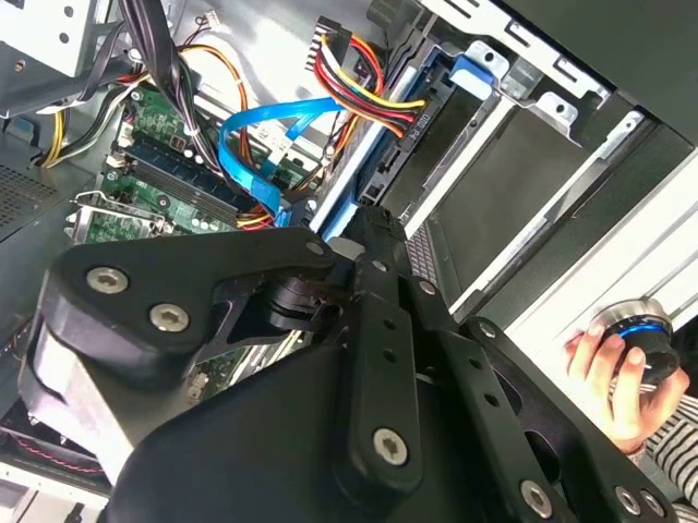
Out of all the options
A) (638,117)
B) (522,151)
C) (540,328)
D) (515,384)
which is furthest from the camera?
(540,328)

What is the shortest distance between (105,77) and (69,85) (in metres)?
0.03

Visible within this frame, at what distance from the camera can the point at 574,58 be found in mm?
151

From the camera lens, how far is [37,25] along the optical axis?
0.16m

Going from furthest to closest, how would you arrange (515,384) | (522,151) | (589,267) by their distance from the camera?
(589,267), (522,151), (515,384)

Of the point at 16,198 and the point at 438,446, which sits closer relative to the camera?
the point at 438,446

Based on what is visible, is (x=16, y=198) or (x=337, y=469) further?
(x=16, y=198)

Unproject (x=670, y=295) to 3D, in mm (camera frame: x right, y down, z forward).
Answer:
(307, 34, 406)

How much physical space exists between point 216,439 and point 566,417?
0.254ft

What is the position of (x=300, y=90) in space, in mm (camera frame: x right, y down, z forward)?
(-34, -125, 321)

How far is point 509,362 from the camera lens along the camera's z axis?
0.358 ft

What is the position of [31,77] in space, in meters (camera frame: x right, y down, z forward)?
(-0.149, -0.086, 0.201)

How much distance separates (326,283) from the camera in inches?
4.35

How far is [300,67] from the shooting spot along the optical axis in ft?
1.03

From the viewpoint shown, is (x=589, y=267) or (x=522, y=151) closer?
(x=522, y=151)

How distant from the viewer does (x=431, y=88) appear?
174mm

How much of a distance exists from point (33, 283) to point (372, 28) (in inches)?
12.88

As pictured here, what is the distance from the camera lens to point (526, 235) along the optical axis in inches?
7.48

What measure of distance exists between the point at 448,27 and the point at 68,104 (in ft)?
0.69

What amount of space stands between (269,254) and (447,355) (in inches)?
1.81

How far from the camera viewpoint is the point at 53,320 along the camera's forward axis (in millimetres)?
65

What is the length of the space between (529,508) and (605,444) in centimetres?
4.0

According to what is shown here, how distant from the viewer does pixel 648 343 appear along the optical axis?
1.256 ft
